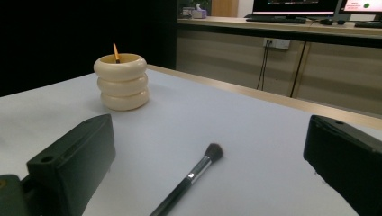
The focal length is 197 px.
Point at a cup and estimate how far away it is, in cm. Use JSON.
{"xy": [122, 81], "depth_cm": 37.2}
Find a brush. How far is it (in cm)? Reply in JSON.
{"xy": [191, 178], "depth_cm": 24.1}
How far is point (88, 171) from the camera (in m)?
0.067
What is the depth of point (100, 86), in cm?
38.5
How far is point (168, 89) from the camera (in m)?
0.504
